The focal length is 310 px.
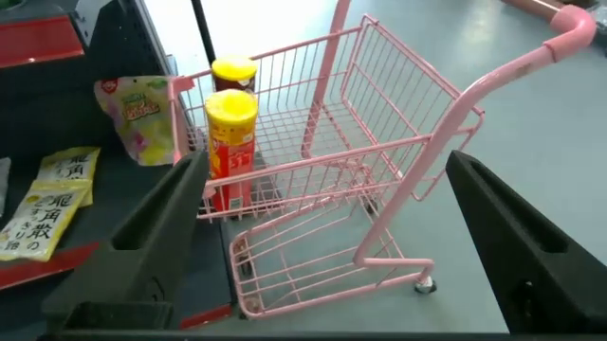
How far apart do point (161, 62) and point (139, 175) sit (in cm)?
26.7

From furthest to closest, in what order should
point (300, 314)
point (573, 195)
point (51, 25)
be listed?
1. point (573, 195)
2. point (300, 314)
3. point (51, 25)

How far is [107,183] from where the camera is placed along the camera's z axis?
717mm

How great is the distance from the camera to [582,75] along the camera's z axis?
1933 millimetres

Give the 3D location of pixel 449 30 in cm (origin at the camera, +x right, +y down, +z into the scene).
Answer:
(118.2, -113.1, 247.6)

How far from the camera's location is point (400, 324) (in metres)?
1.033

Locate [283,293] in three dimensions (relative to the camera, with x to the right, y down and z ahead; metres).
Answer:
(-0.062, 0.409, 1.044)

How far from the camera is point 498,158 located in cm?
149.3

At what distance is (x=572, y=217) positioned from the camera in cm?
130.1

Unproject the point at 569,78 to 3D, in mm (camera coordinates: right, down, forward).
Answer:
(1654, -579, 1908)

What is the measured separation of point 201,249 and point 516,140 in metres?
1.578

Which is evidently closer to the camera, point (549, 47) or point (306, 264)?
point (549, 47)

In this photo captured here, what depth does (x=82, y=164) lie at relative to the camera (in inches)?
28.66

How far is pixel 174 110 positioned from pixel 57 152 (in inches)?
17.36

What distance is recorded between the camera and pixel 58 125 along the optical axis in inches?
28.55

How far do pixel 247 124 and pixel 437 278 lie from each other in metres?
1.021

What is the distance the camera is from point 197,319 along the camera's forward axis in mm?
910

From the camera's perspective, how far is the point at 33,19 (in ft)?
1.090

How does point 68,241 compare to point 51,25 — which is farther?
point 68,241

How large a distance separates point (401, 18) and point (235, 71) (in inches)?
104.09

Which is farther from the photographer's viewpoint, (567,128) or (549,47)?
(567,128)

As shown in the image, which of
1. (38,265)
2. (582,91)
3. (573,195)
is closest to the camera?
(38,265)

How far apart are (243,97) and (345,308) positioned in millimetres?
882
